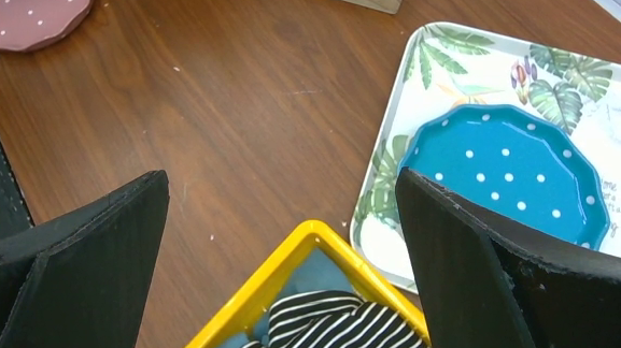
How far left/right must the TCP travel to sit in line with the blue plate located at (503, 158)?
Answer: right by 0.228 m
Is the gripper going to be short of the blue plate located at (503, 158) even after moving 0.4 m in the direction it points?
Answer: nope
